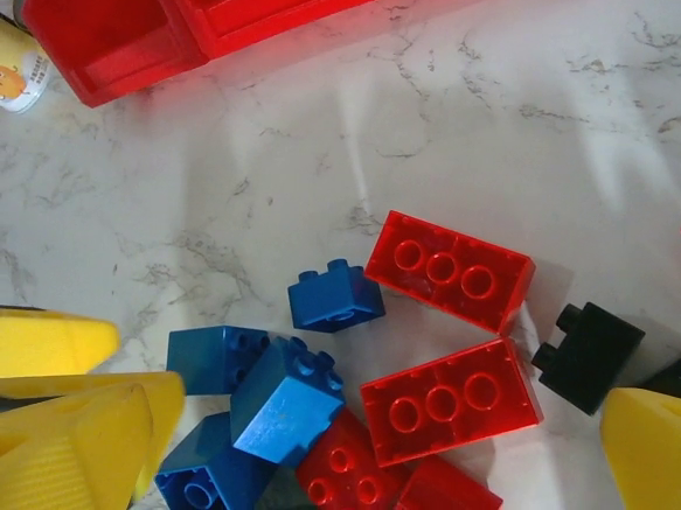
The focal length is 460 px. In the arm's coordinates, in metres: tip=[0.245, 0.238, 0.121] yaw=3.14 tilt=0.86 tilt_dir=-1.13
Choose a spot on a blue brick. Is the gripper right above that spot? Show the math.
Blue brick: at (212, 357)
Where the gripper would land: (485, 400)
Offset right in the picture: about -0.126 m
Offset up in the picture: about 0.018 m
Picture right, in the arm's axes = (cos(yaw), sin(yaw)) = (cos(3.14), sin(3.14)) = (-1.000, 0.002)
Picture up, in the arm's axes = (-sin(yaw), cos(yaw)) = (-0.002, -1.000)
Move = offset right * picture right + offset up * picture up = -0.126 * (-1.000, 0.002) + 0.018 * (-0.002, -1.000) = (0.126, -0.018) m
Goal = tip + move = (0.245, 0.238) + (0.126, -0.018) = (0.371, 0.220) m
Distance to move = sqrt(0.126^2 + (-0.018)^2) = 0.127 m
Lined up (within 0.02 m)? 0.127 >= 0.02, so no
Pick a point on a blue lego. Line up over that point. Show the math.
Blue lego: at (335, 300)
Where the gripper would land: (485, 400)
Offset right in the picture: about -0.058 m
Offset up in the picture: about 0.040 m
Picture right, in the arm's axes = (cos(yaw), sin(yaw)) = (cos(3.14), sin(3.14)) = (-1.000, 0.002)
Picture up, in the arm's axes = (-sin(yaw), cos(yaw)) = (-0.002, -1.000)
Move = offset right * picture right + offset up * picture up = -0.058 * (-1.000, 0.002) + 0.040 * (-0.002, -1.000) = (0.058, -0.040) m
Goal = tip + move = (0.245, 0.238) + (0.058, -0.040) = (0.303, 0.198) m
Distance to move = sqrt(0.058^2 + (-0.040)^2) = 0.070 m
Already lined up (within 0.02 m)? 0.070 >= 0.02, so no
